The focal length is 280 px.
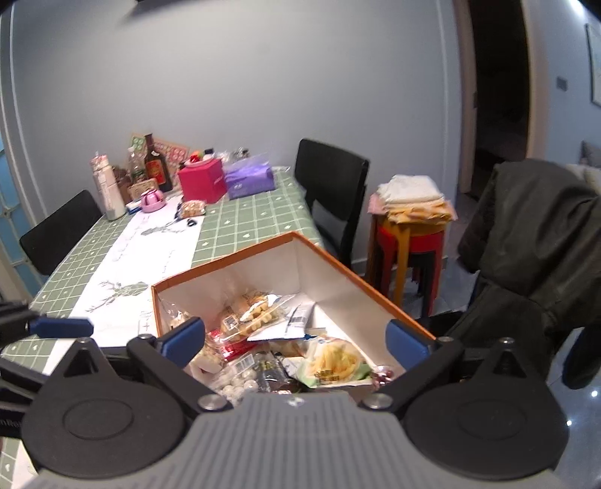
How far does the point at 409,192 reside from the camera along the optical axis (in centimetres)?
96.5

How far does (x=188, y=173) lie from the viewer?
80.4cm

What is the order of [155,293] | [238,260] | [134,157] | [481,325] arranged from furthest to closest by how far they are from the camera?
[134,157] → [481,325] → [238,260] → [155,293]

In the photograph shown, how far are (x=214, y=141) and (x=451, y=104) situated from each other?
1092 mm

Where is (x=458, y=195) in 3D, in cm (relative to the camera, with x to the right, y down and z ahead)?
(160.5, -57.5, 242.1)

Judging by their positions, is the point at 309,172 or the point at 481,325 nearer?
the point at 481,325

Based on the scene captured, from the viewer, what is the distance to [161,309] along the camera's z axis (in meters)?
0.312

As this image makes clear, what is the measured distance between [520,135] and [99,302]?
300.7 centimetres

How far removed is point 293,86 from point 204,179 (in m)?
0.524

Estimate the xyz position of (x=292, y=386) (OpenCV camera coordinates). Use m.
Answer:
(-0.004, 0.137, 0.270)

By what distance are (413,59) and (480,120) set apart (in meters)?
1.929

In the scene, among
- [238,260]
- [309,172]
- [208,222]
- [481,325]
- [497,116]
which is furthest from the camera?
[497,116]

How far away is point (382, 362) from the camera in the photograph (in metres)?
0.301

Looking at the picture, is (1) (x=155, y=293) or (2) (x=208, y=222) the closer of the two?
(1) (x=155, y=293)

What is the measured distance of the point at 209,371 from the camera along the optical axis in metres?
0.300

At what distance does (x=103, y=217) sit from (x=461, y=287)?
1.821 metres

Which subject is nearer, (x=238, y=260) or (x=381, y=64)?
(x=238, y=260)

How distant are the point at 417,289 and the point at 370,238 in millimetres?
476

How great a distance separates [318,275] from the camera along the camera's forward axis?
0.379m

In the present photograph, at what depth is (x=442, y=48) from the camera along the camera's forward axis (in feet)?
2.965

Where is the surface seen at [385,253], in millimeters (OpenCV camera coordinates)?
(350, 0, 1073)

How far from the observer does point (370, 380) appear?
279 mm

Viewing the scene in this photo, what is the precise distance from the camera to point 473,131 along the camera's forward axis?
2.138 m
